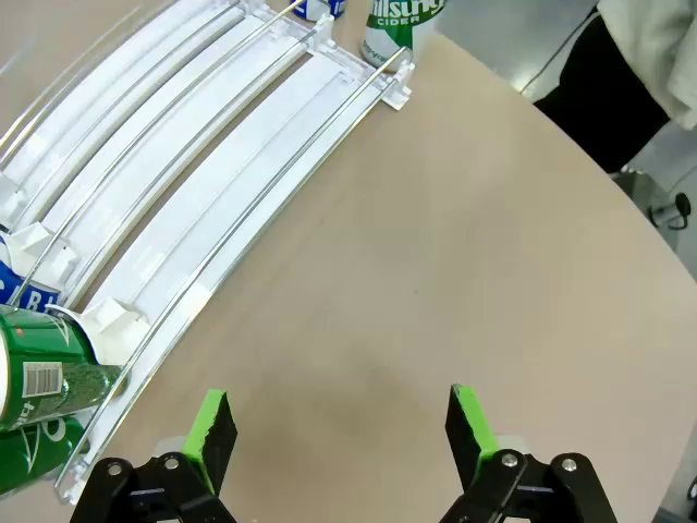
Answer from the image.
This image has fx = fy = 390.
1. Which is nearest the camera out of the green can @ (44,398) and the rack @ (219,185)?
The green can
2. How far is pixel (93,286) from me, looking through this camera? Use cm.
22.7 centimeters
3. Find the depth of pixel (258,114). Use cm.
26.8 centimeters
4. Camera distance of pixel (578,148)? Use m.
0.326 meters
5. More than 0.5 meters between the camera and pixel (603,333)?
Nope
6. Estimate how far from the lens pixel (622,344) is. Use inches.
11.6 inches
